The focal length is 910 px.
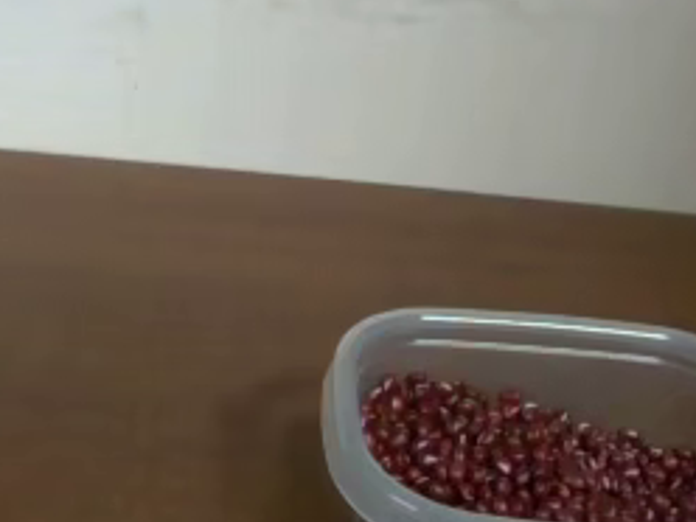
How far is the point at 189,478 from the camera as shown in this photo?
1.162 feet

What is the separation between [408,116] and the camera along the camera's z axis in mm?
612

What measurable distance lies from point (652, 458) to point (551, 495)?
0.061 meters

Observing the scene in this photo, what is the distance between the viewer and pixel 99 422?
14.79 inches

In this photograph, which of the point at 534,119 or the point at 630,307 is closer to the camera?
the point at 630,307

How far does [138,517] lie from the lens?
0.331 metres

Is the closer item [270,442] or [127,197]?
[270,442]

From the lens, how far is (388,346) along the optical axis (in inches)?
13.01

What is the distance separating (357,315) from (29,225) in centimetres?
20.0

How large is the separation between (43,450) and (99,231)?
19.2 cm

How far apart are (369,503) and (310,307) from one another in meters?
0.228

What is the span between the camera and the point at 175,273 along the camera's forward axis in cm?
49.0

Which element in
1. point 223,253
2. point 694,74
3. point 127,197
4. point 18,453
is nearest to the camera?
point 18,453

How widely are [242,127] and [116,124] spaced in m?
0.084

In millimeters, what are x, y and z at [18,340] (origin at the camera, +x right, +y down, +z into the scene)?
(-156, 38, 419)

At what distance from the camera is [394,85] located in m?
0.601

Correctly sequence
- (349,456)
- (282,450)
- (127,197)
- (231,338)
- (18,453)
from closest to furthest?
1. (349,456)
2. (18,453)
3. (282,450)
4. (231,338)
5. (127,197)

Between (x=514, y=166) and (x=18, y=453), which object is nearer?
(x=18, y=453)

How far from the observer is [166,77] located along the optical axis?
589 mm

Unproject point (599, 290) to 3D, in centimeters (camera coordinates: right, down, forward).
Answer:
(14.4, 1.7, 53.6)

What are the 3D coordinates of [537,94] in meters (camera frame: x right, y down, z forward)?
(0.123, -0.109, 0.610)

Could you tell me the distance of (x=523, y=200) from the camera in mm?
641

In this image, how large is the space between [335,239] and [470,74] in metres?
0.147
